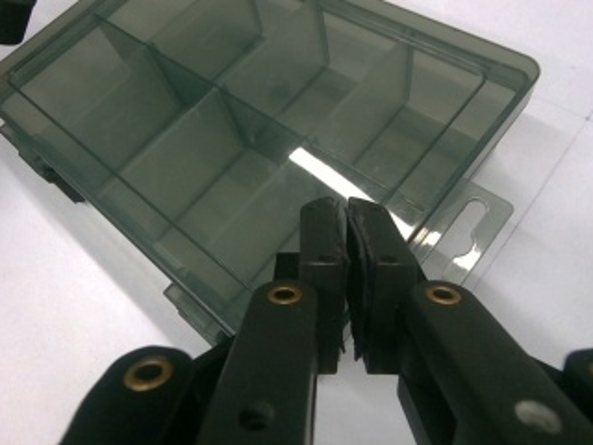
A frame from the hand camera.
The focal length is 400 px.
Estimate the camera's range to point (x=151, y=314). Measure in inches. about 6.7in
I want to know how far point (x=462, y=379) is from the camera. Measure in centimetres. about 5.3cm
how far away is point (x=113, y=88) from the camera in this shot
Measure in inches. about 7.0in
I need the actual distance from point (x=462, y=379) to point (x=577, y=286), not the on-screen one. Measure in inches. about 4.8in
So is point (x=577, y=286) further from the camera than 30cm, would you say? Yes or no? no
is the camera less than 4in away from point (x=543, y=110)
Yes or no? no
